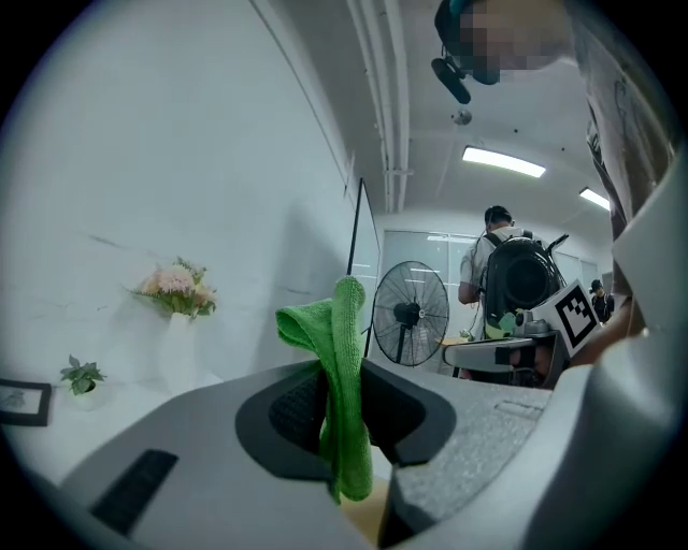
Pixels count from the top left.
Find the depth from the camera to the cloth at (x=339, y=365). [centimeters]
Somewhere near 9.1 cm.
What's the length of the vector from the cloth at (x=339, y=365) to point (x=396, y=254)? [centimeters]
287.0 cm
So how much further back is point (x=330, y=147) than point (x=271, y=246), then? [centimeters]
Depth difference is 44.3 cm.
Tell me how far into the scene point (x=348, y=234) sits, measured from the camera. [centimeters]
I'd estimate 179.9 cm.
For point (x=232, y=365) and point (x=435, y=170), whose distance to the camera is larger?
The more distant is point (x=435, y=170).
